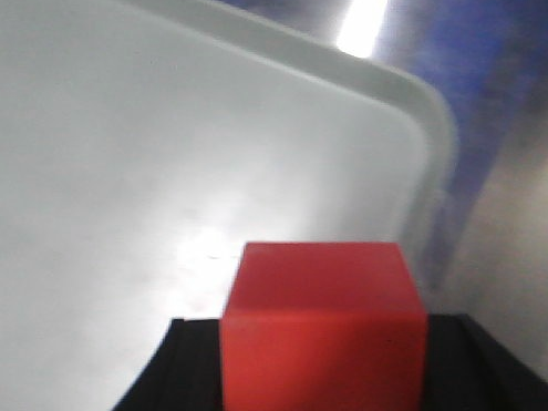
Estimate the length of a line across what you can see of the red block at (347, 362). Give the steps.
Physical size ~ 3.4 cm
Endpoints: (223, 362), (423, 362)
Size in pixels = 423 - 223 = 200 px
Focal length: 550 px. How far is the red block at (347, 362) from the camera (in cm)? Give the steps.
Depth = focal length * physical size / size in pixels = 550 * 3.4 / 200 = 9.3 cm
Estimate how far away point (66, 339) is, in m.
0.230
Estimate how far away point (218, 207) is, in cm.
23.8
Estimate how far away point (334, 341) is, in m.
0.090
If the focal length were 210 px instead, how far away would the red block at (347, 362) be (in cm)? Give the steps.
Depth = focal length * physical size / size in pixels = 210 * 3.4 / 200 = 3.6 cm
